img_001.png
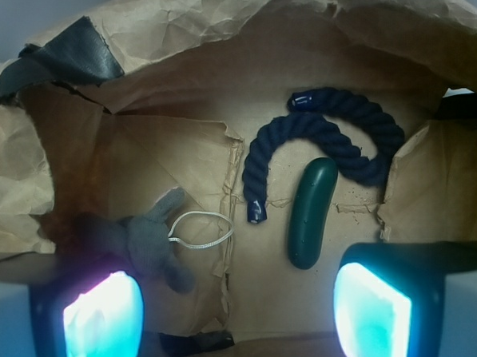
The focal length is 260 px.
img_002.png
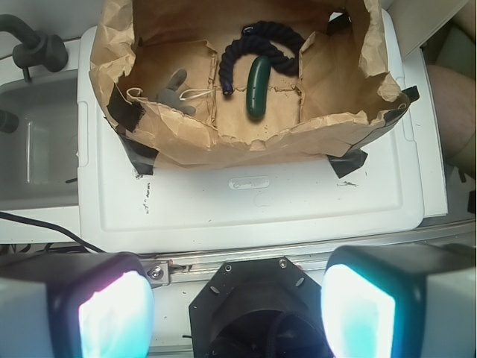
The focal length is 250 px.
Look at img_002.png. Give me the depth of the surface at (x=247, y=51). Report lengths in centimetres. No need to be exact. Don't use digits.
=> Thirty centimetres.
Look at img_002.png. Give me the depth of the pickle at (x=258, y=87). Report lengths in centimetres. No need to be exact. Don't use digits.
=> Twenty-eight centimetres.
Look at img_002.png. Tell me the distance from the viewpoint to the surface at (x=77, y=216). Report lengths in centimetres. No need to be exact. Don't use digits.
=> Thirty centimetres.
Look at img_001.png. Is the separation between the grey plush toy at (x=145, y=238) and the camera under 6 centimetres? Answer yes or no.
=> No.
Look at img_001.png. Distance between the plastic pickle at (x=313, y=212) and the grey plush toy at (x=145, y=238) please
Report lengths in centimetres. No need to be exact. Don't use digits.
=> Ten centimetres.
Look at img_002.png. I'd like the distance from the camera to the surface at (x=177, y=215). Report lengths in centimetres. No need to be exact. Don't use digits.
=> Twenty-nine centimetres.
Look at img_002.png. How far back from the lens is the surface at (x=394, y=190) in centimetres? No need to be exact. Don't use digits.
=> Twenty-nine centimetres.
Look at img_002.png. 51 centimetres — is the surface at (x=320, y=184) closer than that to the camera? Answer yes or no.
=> Yes.
